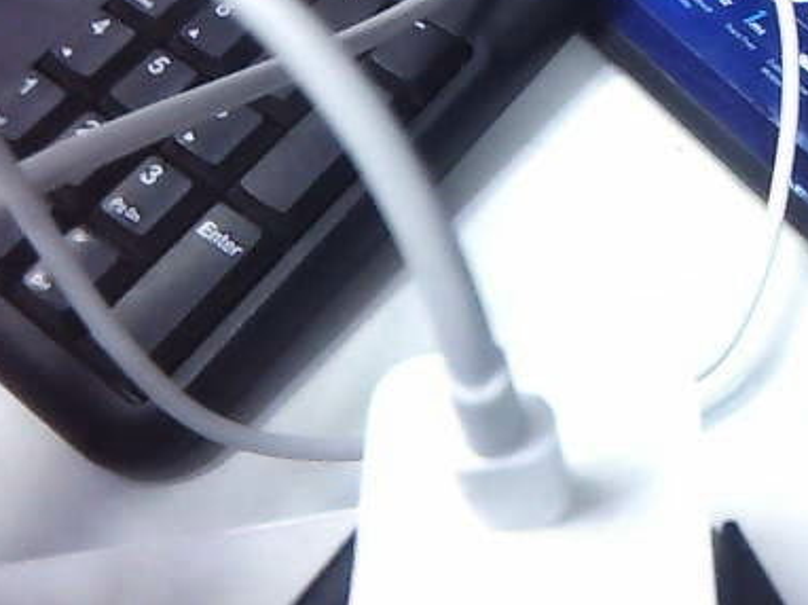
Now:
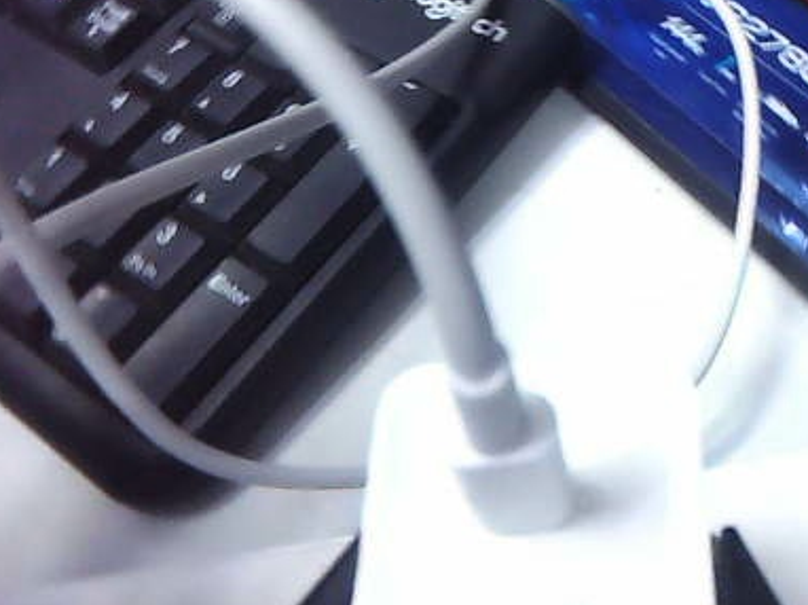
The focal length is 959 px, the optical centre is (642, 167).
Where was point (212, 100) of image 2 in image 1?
[203, 30]
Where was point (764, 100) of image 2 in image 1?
[799, 58]
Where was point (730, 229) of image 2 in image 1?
[761, 197]
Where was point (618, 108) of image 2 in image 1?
[638, 59]
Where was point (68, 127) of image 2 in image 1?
[45, 53]
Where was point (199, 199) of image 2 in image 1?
[188, 138]
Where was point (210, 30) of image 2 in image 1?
out of view
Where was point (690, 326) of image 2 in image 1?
[711, 295]
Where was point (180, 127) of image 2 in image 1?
[168, 58]
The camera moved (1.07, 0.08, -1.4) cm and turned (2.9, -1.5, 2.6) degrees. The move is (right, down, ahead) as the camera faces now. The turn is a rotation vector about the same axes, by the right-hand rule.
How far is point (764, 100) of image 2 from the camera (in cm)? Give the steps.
Match in image 1: (799, 58)
Lens distortion: small
With the camera's turn undone = (799, 58) rotated by (-2.9, 1.5, -2.6) degrees = (820, 99)
Parallax in x = 820 - 764 = 56 px
Pixels from centre = 820 - 642 = 178 px
Depth = (focal length * move right - pixels from centre * move ahead) / parallax = (959 * 1.07 - 178 * (-1.4)) / 56 = (1026.13 - (-249.2)) / 56 = 1275.33 / 56 = 22.8 cm
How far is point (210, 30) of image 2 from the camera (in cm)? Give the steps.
Match in image 1: out of view, so can't triangulate
Depth by eye ≈ 23.5 cm
